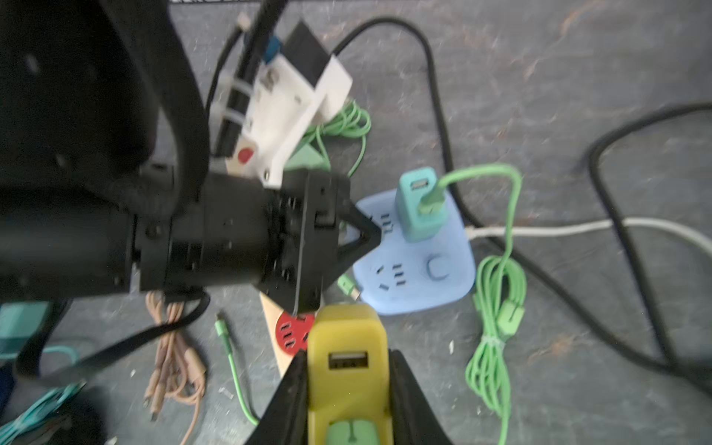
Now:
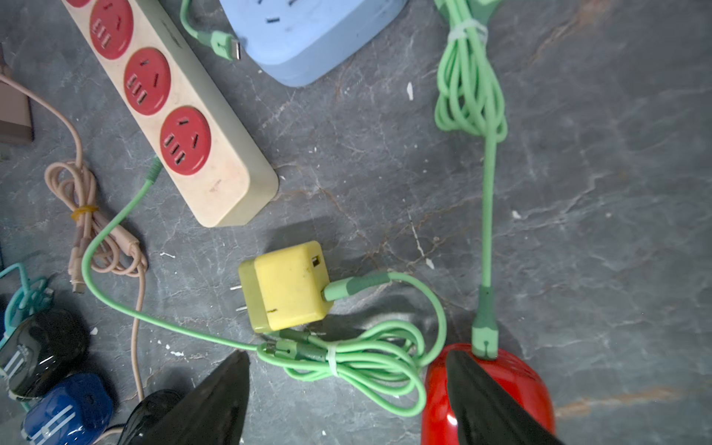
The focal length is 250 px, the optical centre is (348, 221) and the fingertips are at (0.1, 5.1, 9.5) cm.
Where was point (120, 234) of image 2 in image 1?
[193, 362]
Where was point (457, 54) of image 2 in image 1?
[486, 351]
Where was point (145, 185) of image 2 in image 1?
[222, 324]
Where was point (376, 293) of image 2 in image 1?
out of view
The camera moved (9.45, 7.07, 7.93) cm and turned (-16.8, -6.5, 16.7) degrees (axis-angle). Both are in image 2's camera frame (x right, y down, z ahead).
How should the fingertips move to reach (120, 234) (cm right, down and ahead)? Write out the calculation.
Match in image 1: (193, 362)
Lens distortion: small
Without the rotation = (193, 362) rotated by (16.8, 6.5, -16.7) degrees = (274, 301)
Disparity in x = 274 - 120 = 154 px
Pixels from centre = 274 - 348 = -74 px
Depth = (focal length * move right - pixels from centre * move ahead) / disparity = (250 * 9.45 - (-74) * 7.93) / 154 = (2362.5 - (-586.82)) / 154 = 2949.32 / 154 = 19.2 cm
Right of the camera = (x - centre x) * depth / focal length = (120 - 348) * 19.2 / 250 = -17.5 cm
Down from the camera = (y - centre y) * depth / focal length = (234 - 221) * 19.2 / 250 = 1.0 cm
From the fingertips = (right, down, depth) - fingertips = (-17.5, 1.0, 19.2) - (0.1, 5.1, 9.5) = (-17.6, -4.1, 9.7) cm
Between the fingers? no
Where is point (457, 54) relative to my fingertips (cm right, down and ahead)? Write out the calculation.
Match in image 1: (486, 351)
Lens distortion: small, but non-square pixels can throw off triangulation
Estimated depth: about 11.5 cm
Right of the camera: about 5.1 cm
Down from the camera: about -7.2 cm
From the fingertips = (right, down, depth) - fingertips = (5.1, -7.2, 11.5) - (0.1, 5.1, 9.5) = (5.0, -12.3, 2.0) cm
Between the fingers? no
